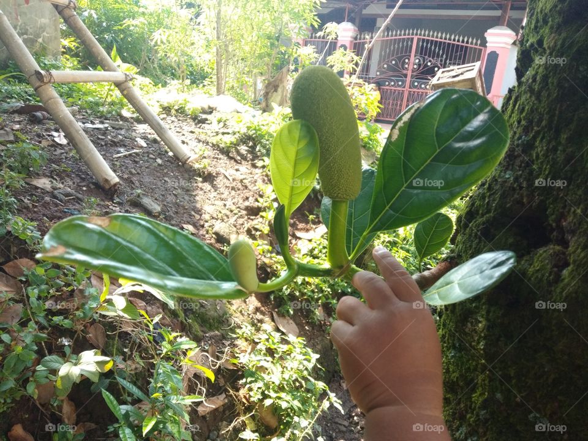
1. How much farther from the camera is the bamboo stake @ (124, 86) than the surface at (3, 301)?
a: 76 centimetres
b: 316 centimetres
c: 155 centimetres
c: 155 centimetres
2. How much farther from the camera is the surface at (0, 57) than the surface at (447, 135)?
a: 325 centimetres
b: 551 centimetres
a: 325 centimetres
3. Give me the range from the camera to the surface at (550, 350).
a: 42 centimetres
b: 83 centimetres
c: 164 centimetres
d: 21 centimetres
c: 164 centimetres
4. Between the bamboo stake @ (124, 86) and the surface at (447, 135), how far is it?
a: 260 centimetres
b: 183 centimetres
a: 260 centimetres
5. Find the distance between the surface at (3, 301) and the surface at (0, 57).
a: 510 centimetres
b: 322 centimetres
b: 322 centimetres
